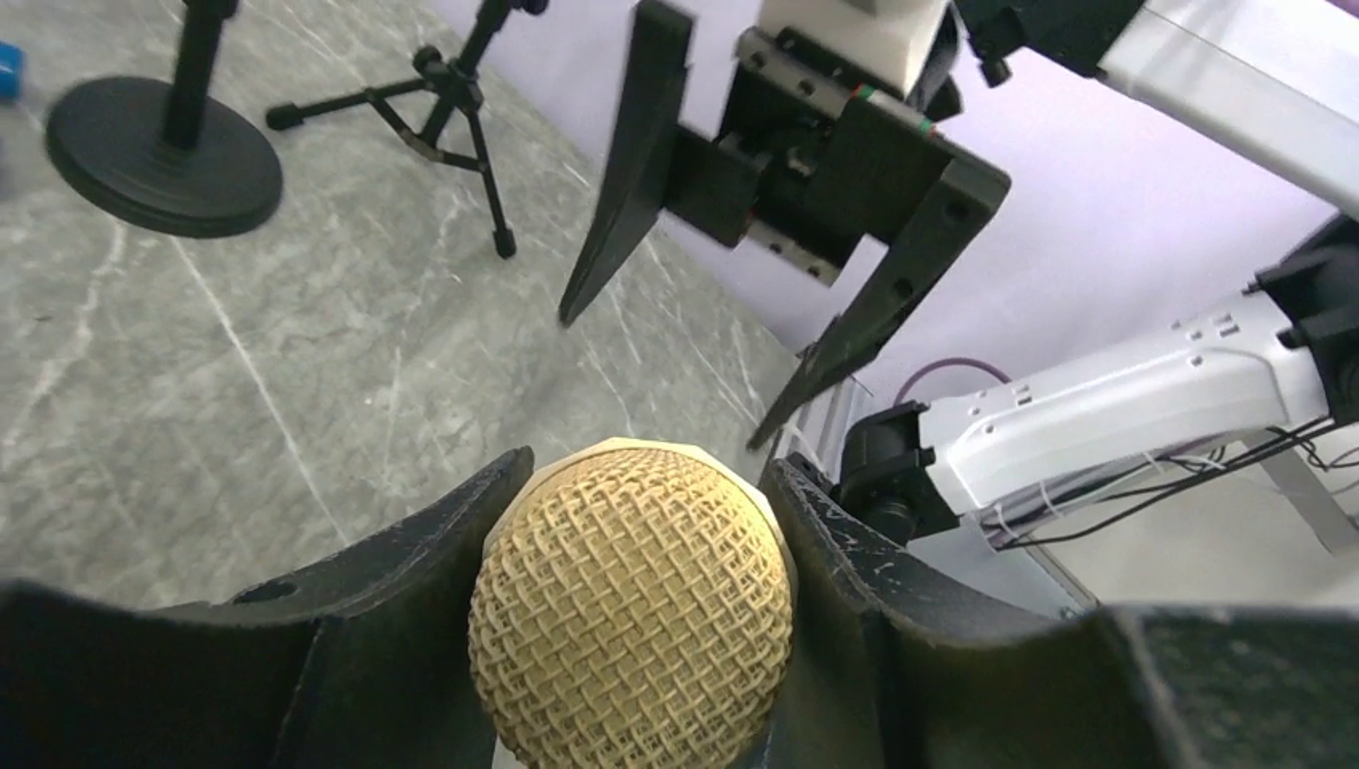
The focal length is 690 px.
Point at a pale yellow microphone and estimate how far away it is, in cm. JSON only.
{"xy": [630, 636], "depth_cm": 9.0}
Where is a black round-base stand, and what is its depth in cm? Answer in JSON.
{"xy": [153, 148], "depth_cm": 37.3}
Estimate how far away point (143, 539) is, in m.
0.290
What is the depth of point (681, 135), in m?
0.281
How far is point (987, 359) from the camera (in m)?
0.715
